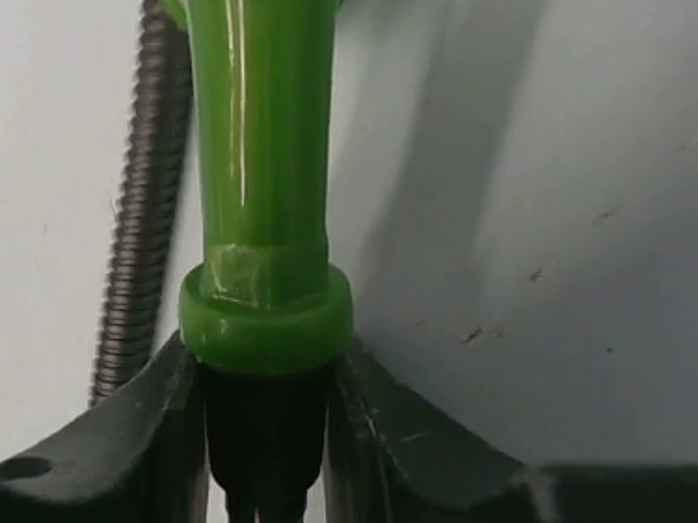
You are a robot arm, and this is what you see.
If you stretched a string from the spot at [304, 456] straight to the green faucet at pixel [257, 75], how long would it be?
6.1 cm.

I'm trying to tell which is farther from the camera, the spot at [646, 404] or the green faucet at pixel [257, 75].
The spot at [646, 404].

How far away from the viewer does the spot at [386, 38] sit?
14.8 cm.

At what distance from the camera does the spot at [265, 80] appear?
9.2 cm.

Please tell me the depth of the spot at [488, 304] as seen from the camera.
13.7 cm.

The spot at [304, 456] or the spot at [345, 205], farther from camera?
The spot at [345, 205].

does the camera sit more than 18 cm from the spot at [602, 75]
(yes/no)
No.

